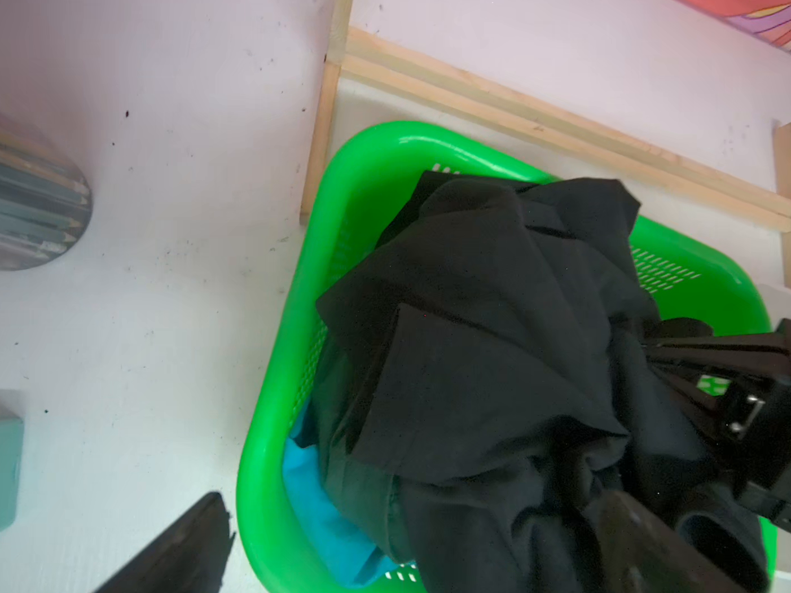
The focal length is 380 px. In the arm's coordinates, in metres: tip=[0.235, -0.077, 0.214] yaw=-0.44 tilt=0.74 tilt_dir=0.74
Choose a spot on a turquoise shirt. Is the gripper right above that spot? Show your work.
Turquoise shirt: pixel (329, 511)
Where the gripper would land: (349, 455)
Gap right in the image: about -0.005 m
Gap up in the image: about -0.029 m
Image right, in the arm's axes = (cos(yaw), sin(yaw)) = (cos(-0.44), sin(-0.44)) = (0.905, -0.426)
Image up, in the arm's axes = (-sin(yaw), cos(yaw)) = (0.426, 0.905)
Move = gap right * image right + gap up * image up = -0.005 * (0.905, -0.426) + (-0.029) * (0.426, 0.905) = (-0.017, -0.024) m
Goal = tip + move = (0.235, -0.077) + (-0.017, -0.024) = (0.218, -0.101) m
Length of the move = sqrt((-0.017)^2 + (-0.024)^2) = 0.029 m
Lined up (within 0.02 m)? 0.029 >= 0.02, so no
